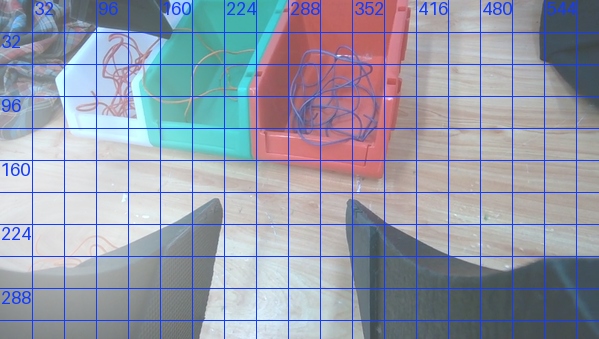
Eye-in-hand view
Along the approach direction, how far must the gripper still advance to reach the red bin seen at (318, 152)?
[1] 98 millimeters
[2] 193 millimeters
[1]
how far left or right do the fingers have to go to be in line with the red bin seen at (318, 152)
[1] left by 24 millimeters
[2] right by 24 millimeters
[2]
